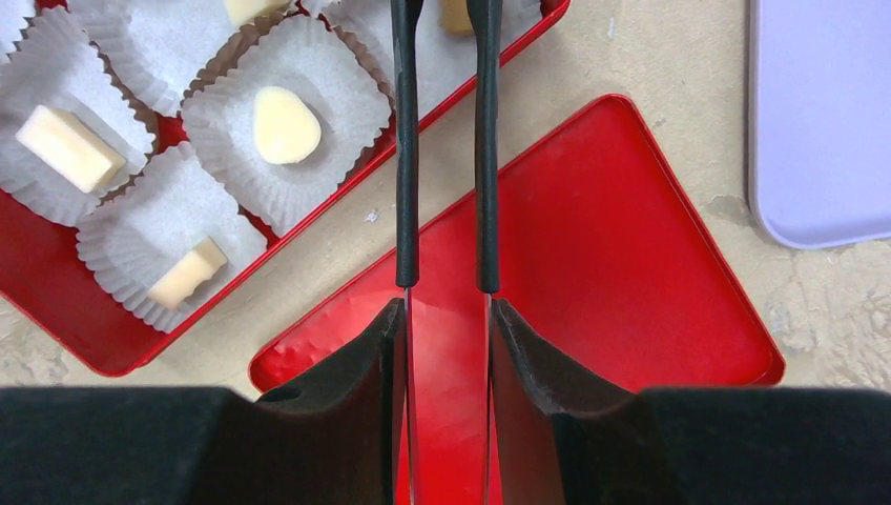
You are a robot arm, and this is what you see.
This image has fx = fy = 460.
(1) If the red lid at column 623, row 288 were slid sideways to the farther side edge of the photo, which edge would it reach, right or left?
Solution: left
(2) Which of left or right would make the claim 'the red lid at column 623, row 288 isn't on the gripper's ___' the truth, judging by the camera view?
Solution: left
